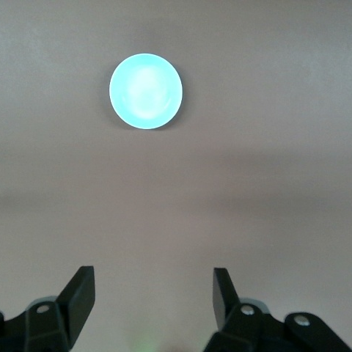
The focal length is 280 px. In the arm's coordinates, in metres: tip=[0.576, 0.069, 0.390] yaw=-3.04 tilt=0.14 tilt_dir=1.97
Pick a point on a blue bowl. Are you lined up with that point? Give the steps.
Blue bowl: at (146, 91)
Going straight down, the gripper lands at: (157, 156)
Error right in the picture ~ -0.016 m
Error up in the picture ~ 0.120 m
Picture right, in the arm's axes = (cos(yaw), sin(yaw)) = (cos(-3.04), sin(-3.04)) = (-0.995, -0.101)
Picture up, in the arm's axes = (-sin(yaw), cos(yaw)) = (0.101, -0.995)
Move = error right * picture right + error up * picture up = -0.016 * (-0.995, -0.101) + 0.120 * (0.101, -0.995) = (0.028, -0.118) m
New position = tip + move = (0.576, 0.069) + (0.028, -0.118) = (0.604, -0.049) m
Length of the move = sqrt(0.028**2 + (-0.118)**2) = 0.121 m
Lined up (within 0.02 m)? 0.121 >= 0.02, so no
